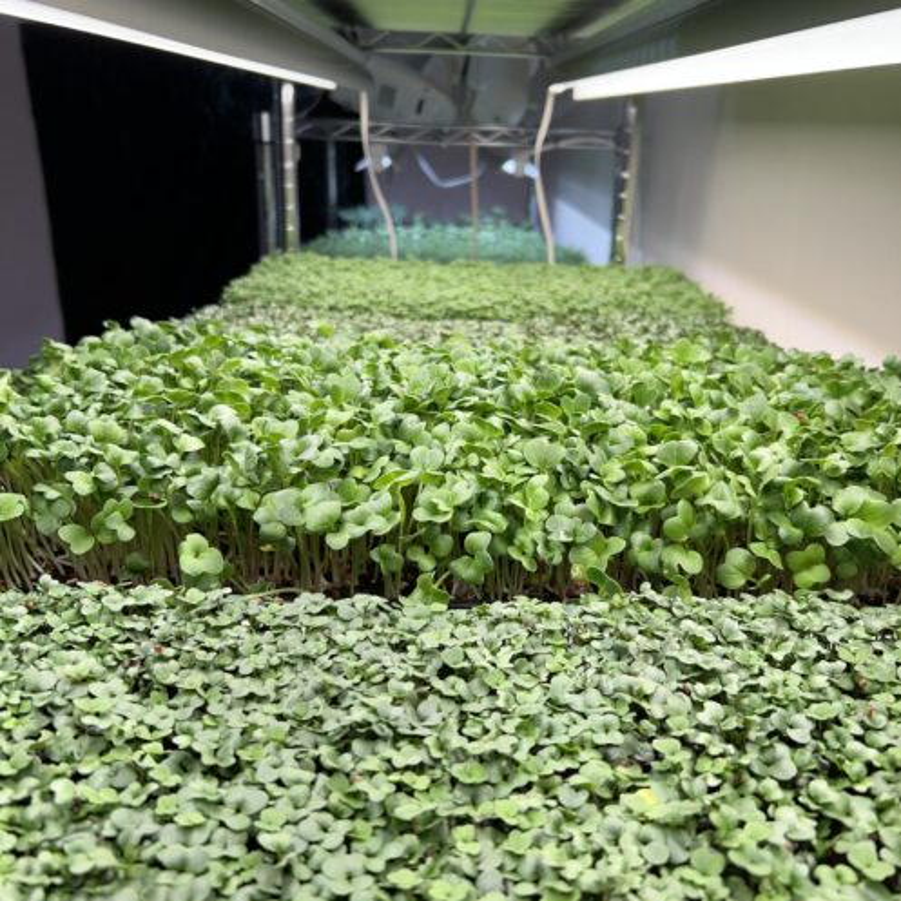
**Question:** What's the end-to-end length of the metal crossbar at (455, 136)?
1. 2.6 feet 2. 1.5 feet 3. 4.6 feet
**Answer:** 2.

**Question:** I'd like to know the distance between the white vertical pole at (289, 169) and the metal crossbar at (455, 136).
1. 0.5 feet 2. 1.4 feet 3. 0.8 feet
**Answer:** 3.

